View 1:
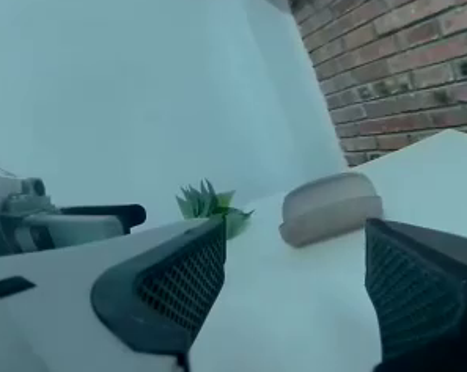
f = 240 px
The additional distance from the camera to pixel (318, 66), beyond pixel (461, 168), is 16 in.
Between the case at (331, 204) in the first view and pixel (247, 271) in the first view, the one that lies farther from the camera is pixel (247, 271) in the first view.
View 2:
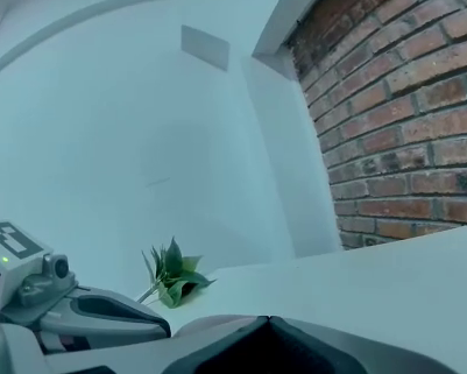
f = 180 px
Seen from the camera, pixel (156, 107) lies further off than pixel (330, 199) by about 4 in.
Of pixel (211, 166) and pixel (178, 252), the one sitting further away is pixel (211, 166).
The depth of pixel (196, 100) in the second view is 28 in.
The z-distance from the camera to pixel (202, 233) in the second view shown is 25 in.
